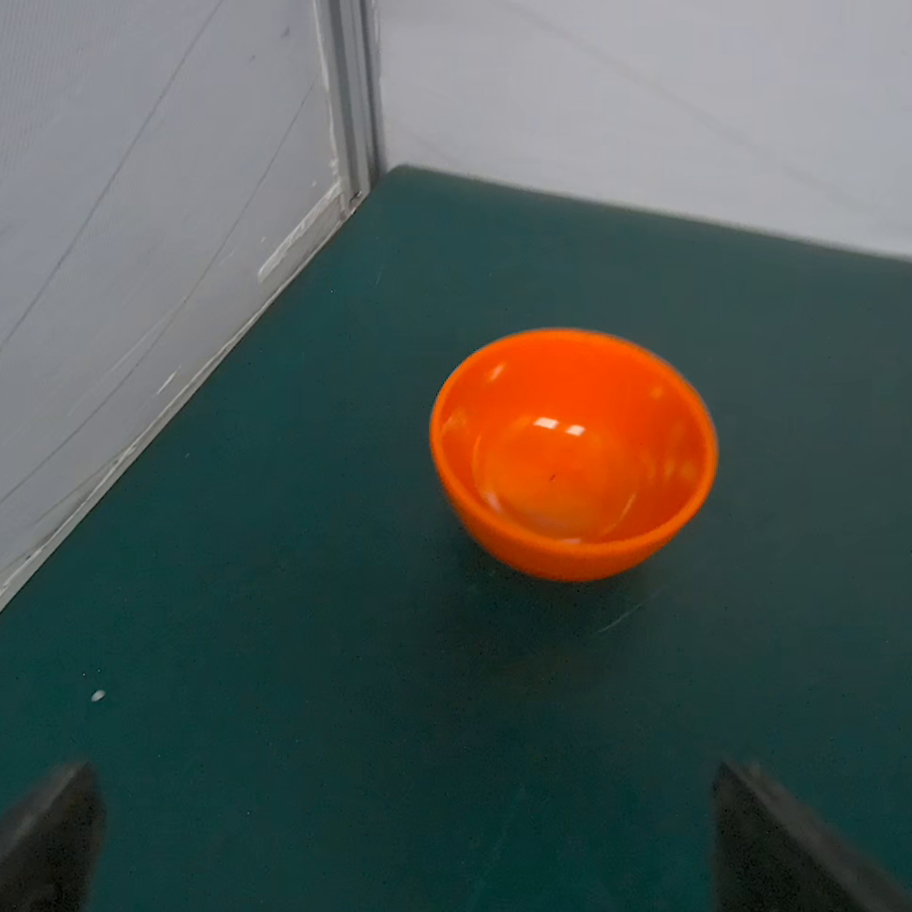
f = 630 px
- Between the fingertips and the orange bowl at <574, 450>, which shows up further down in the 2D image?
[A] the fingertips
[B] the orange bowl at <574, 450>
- A
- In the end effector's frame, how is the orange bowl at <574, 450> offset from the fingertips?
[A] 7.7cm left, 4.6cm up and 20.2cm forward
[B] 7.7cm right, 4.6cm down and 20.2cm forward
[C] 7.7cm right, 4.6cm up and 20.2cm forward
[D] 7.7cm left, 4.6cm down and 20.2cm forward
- B
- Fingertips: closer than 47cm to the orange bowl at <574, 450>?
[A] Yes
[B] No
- A
